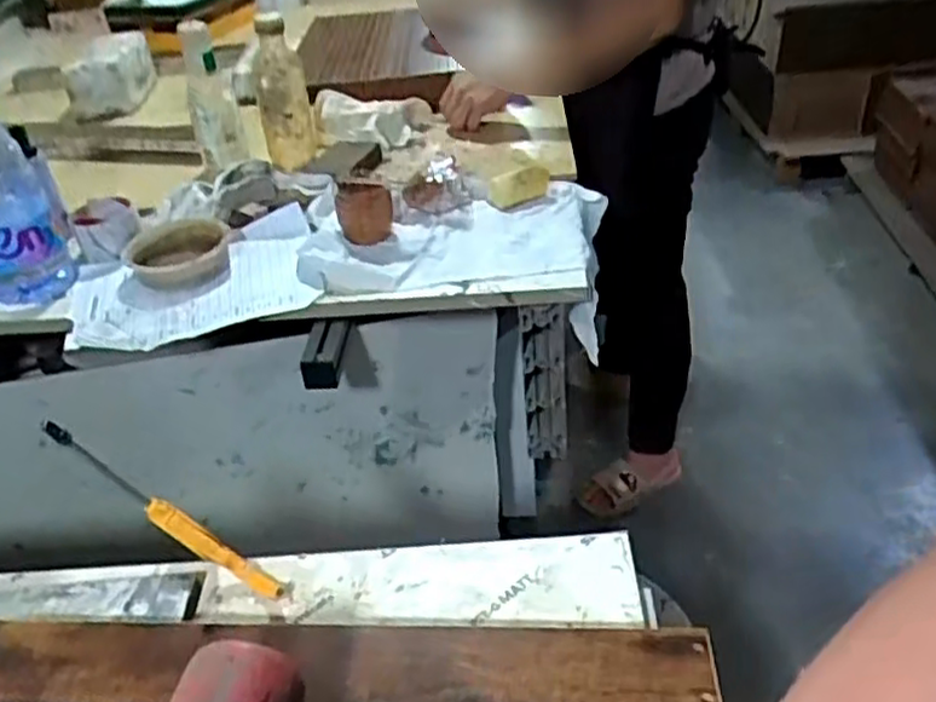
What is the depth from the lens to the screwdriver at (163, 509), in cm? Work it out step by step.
Edge pixels: (42, 427), (281, 598)
Real size parallel to the image plane ≈ 21.5 cm
Apparent size = √((281 - 42)² + (598 - 427)²) = 294 px
Focal length ≈ 810 px
Distance from the camera = focal length · real size / apparent size = 810 · 21.5 / 294 = 59.2 cm
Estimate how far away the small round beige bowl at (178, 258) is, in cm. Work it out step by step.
Edge pixels: (124, 259), (230, 242)
Real size parallel to the image plane ≈ 13.1 cm
Apparent size = √((230 - 124)² + (259 - 242)²) = 107 px
Distance from the camera = focal length · real size / apparent size = 810 · 13.1 / 107 = 99.2 cm
